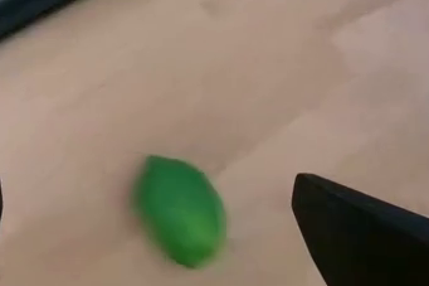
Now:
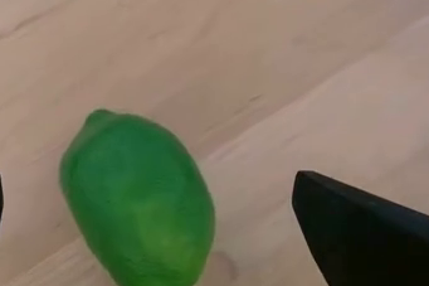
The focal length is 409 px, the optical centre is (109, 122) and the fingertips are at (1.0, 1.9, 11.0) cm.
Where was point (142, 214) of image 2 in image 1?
[187, 220]
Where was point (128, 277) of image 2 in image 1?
[181, 254]
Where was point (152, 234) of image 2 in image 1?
[194, 231]
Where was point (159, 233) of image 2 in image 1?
[197, 230]
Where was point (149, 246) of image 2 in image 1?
[192, 237]
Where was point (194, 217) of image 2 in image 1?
[213, 218]
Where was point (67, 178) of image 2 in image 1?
[140, 201]
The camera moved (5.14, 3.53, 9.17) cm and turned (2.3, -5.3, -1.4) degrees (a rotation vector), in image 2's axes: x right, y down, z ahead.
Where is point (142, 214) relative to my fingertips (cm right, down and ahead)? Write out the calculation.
Same point in image 1: (187, 220)
Lens distortion: small
With the camera's turn undone = (187, 220) rotated by (-2.3, 5.3, 1.4) degrees = (225, 242)
Disparity in x = 225 - 142 = 83 px
Pixels from centre = 225 - 109 = 116 px
Depth = (focal length * move right - pixels from centre * move ahead) / disparity = (409 * 5.14 - 116 * 9.17) / 83 = (2102.26 - 1063.72) / 83 = 1038.54 / 83 = 12.5 cm
Right of the camera = (x - centre x) * depth / focal length = (142 - 109) * 12.5 / 409 = 1.0 cm
Down from the camera = (y - centre y) * depth / focal length = (214 - 122) * 12.5 / 409 = 2.8 cm
From the fingertips = (right, down, depth) - fingertips = (1.0, 2.8, 12.5) - (1.0, 1.9, 11.0) = (0.0, 0.9, 1.5) cm
Between the fingers? maybe
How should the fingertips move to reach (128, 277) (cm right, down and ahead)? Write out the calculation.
Same point in image 1: (181, 254)
Lens distortion: small
With the camera's turn undone = (181, 254) rotated by (-2.3, 5.3, 1.4) degrees = (218, 278)
Disparity in x = 218 - 128 = 90 px
Pixels from centre = 218 - 109 = 109 px
Depth = (focal length * move right - pixels from centre * move ahead) / disparity = (409 * 5.14 - 109 * 9.17) / 90 = (2102.26 - 999.53) / 90 = 1102.73 / 90 = 12.3 cm
Right of the camera = (x - centre x) * depth / focal length = (128 - 109) * 12.3 / 409 = 0.6 cm
Down from the camera = (y - centre y) * depth / focal length = (277 - 122) * 12.3 / 409 = 4.7 cm
From the fingertips = (right, down, depth) - fingertips = (0.6, 4.7, 12.3) - (1.0, 1.9, 11.0) = (-0.4, 2.8, 1.3) cm
Between the fingers? no
